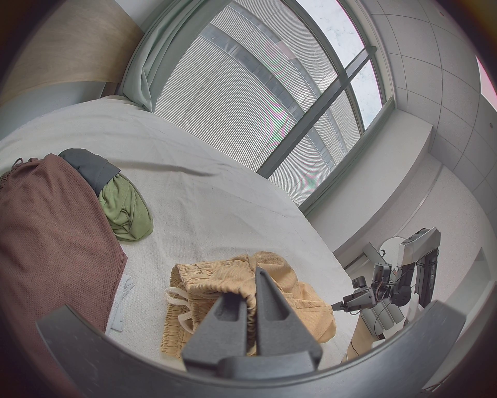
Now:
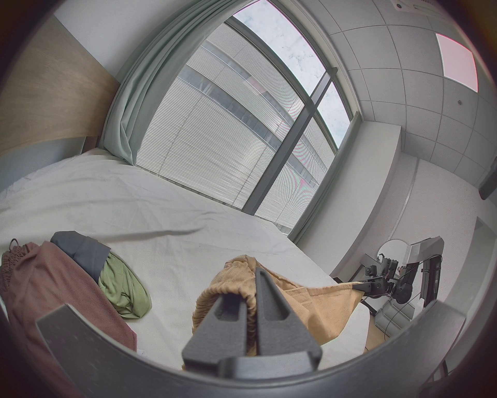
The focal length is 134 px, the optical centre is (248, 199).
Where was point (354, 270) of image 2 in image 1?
[355, 255]
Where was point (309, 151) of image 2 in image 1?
[332, 128]
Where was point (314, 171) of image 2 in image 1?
[334, 150]
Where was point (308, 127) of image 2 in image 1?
[335, 102]
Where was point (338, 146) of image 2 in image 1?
[366, 128]
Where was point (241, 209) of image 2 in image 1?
[255, 171]
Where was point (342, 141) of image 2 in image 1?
[370, 124]
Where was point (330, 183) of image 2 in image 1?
[348, 166]
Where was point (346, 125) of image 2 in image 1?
[377, 110]
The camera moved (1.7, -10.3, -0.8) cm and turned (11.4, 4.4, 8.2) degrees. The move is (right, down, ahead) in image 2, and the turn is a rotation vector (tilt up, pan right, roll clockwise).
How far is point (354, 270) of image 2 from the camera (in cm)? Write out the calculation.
Same point in image 1: (355, 255)
Lens distortion: too large to triangulate
Depth by eye ~ 175.6 cm
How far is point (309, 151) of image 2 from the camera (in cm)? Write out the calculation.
Same point in image 1: (332, 128)
Lens distortion: too large to triangulate
Depth by eye ~ 169.1 cm
